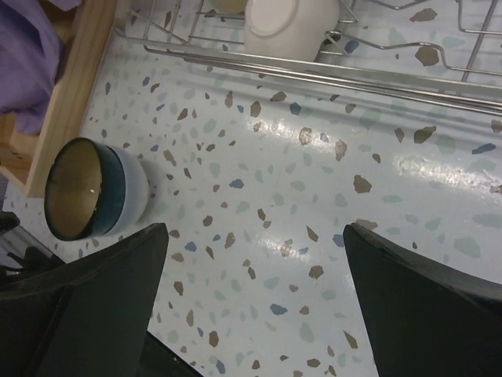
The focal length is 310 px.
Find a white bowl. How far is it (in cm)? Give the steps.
Location: (286, 29)
Edges: (245, 30), (330, 30)
Size in pixels = 330 − 245 = 85 px
Physical size ≈ 7.9 cm
Distance from the camera = focal length × physical size / size in pixels = 310 × 7.9 / 85 = 28.8 cm
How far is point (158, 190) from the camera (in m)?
0.425
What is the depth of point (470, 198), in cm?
25.2
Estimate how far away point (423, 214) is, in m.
0.268
